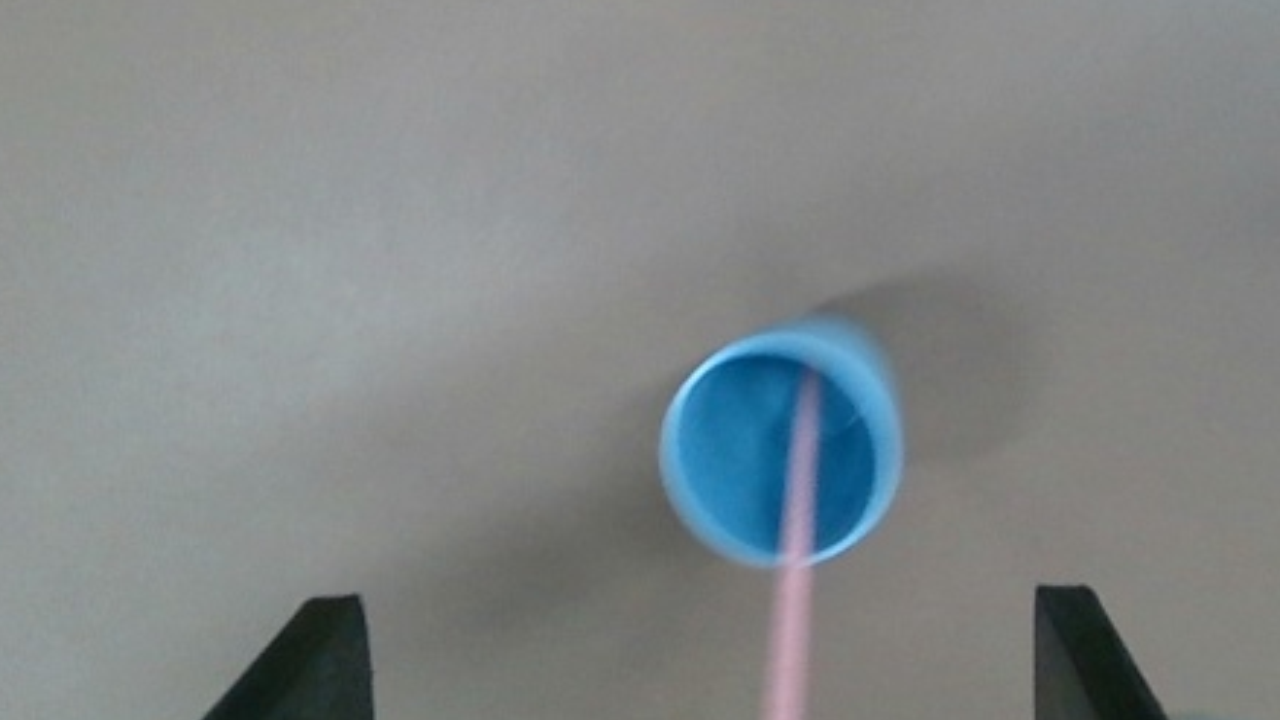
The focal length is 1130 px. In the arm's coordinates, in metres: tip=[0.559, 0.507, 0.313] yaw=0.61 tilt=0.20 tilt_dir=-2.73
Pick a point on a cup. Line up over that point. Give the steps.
Cup: at (736, 485)
Spot straight below the gripper: (897, 283)
Gap right in the image: about -0.056 m
Gap up in the image: about -0.070 m
Image right, in the arm's axes = (cos(yaw), sin(yaw)) = (cos(0.61), sin(0.61)) = (0.820, 0.573)
Image up, in the arm's axes = (-sin(yaw), cos(yaw)) = (-0.573, 0.820)
Move = gap right * image right + gap up * image up = -0.056 * (0.820, 0.573) + (-0.070) * (-0.573, 0.820) = (-0.006, -0.089) m
Goal = tip + move = (0.559, 0.507) + (-0.006, -0.089) = (0.553, 0.418) m
Distance to move = sqrt((-0.006)^2 + (-0.089)^2) = 0.089 m
Already lined up (within 0.02 m)? 0.089 >= 0.02, so no
